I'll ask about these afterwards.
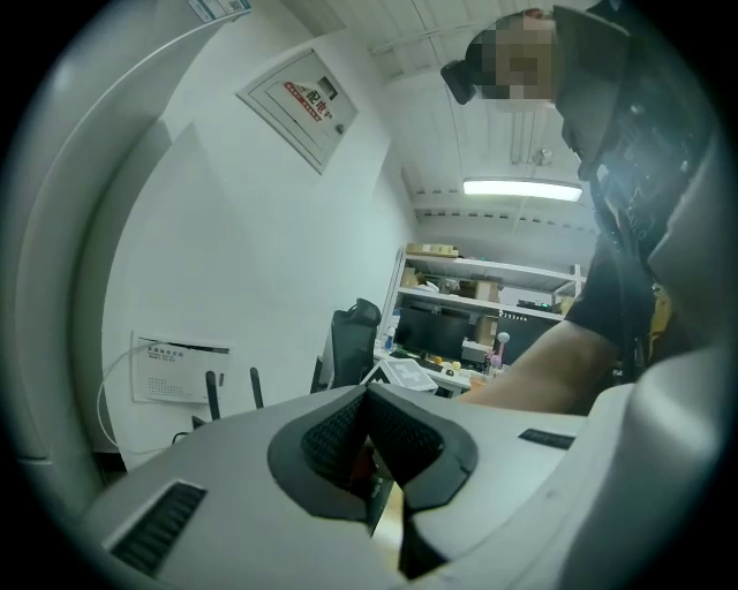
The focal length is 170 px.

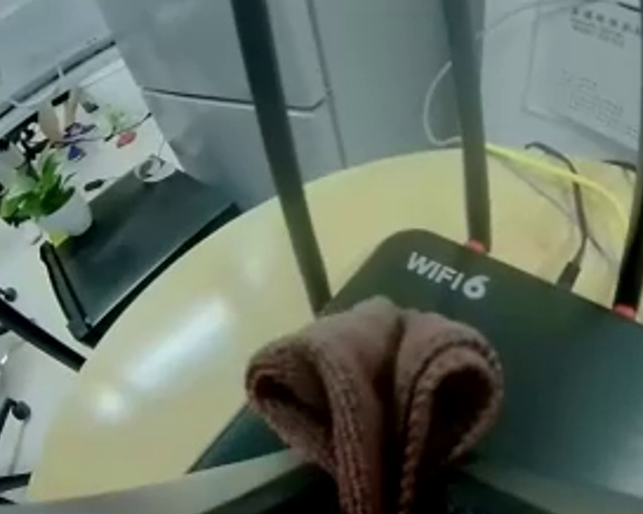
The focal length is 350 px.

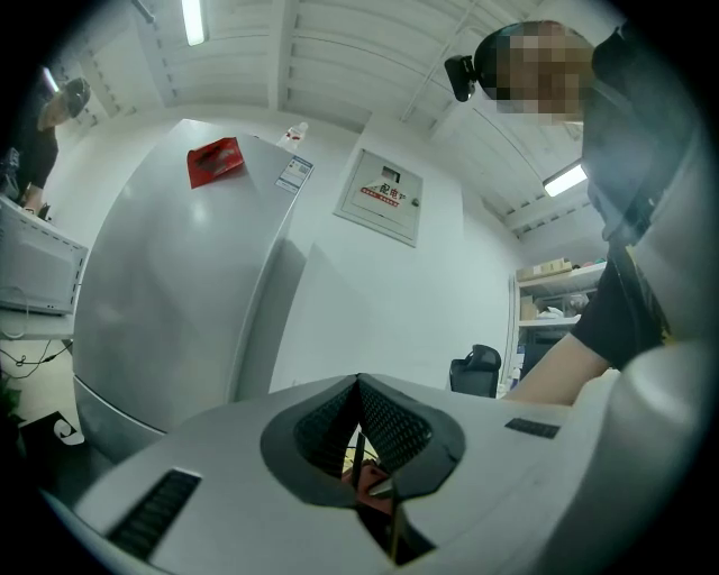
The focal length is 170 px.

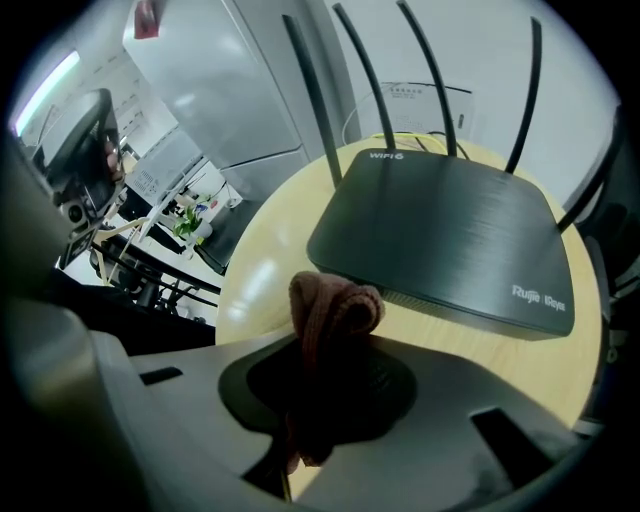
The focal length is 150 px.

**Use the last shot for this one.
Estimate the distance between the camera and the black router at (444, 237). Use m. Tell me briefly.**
The depth of the black router at (444, 237) is 0.090 meters.

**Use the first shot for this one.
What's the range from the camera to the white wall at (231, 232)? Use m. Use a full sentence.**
The depth at the white wall at (231, 232) is 0.441 meters.

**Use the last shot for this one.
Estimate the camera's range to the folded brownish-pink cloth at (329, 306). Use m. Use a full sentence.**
The depth of the folded brownish-pink cloth at (329, 306) is 0.084 meters.

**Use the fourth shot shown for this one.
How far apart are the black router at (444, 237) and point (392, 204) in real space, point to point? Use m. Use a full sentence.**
Point (392, 204) lies at a distance from the black router at (444, 237) of about 0.049 meters.

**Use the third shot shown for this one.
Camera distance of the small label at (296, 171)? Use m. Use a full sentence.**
From the lens, the small label at (296, 171) is about 0.419 meters away.

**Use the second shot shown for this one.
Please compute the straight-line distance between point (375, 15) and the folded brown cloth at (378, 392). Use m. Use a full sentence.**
Taking depth into account, point (375, 15) and the folded brown cloth at (378, 392) are 0.523 meters apart.

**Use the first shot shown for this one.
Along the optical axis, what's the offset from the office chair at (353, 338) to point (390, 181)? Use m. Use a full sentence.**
With the office chair at (353, 338) set to zero depth, point (390, 181) sits at 0.579 meters.

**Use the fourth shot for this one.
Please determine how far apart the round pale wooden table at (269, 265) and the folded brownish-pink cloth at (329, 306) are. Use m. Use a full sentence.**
Going straight from the round pale wooden table at (269, 265) to the folded brownish-pink cloth at (329, 306) covers 0.123 meters.

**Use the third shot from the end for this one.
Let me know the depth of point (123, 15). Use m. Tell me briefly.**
The z-distance from the camera to point (123, 15) is 0.576 meters.

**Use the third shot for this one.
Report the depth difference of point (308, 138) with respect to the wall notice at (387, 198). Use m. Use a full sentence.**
The range offset of point (308, 138) beyond the wall notice at (387, 198) is 0.171 meters.

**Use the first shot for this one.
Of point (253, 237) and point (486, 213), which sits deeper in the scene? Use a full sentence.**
Checking point (253, 237) against point (486, 213), the farther from the camera turns out to be point (486, 213).

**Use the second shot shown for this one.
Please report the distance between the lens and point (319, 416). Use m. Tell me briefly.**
Along the camera's viewing axis, point (319, 416) is 0.088 meters out.

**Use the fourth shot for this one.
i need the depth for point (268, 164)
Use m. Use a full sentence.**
The distance between the camera and point (268, 164) comes out to 0.496 meters.

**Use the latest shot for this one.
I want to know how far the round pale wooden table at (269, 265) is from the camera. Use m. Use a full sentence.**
Seen from the camera, the round pale wooden table at (269, 265) lies at a depth of 0.184 meters.

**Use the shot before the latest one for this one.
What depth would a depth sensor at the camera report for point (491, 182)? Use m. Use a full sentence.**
The distance between the camera and point (491, 182) comes out to 1.473 meters.

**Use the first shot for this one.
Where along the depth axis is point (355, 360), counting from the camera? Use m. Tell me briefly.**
Point (355, 360) appears at a camera distance of 1.093 meters.

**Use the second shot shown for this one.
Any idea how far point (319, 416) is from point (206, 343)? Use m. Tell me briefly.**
From point (319, 416) to point (206, 343) it is 0.163 meters.

